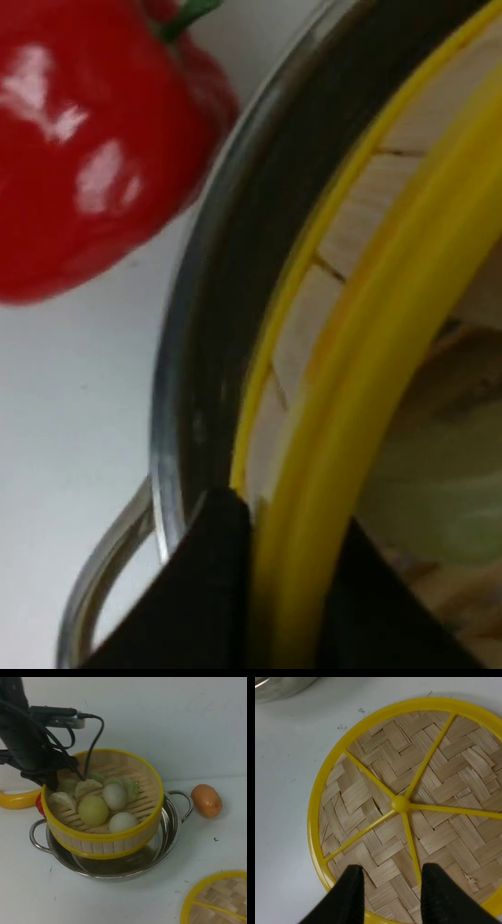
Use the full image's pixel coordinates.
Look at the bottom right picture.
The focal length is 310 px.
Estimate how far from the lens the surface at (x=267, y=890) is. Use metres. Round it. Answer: 0.35
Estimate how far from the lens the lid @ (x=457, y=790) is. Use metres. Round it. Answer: 0.27
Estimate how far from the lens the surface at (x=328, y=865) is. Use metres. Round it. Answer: 0.31
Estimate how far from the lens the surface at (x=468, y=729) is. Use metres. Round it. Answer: 0.29
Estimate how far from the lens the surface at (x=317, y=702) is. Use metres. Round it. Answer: 0.37
